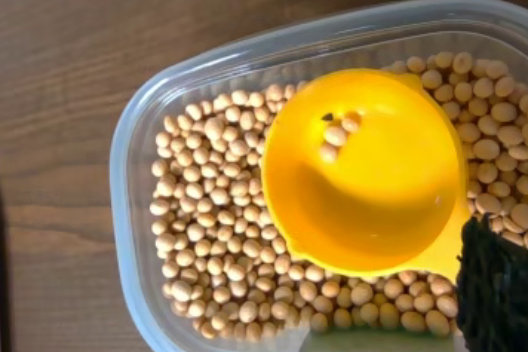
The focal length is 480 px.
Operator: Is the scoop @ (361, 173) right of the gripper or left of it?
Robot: right
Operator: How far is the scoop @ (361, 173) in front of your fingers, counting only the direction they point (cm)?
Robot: roughly 8.0 cm
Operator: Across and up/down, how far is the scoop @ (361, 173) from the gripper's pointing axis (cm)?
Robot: 5.8 cm right; 2.1 cm down
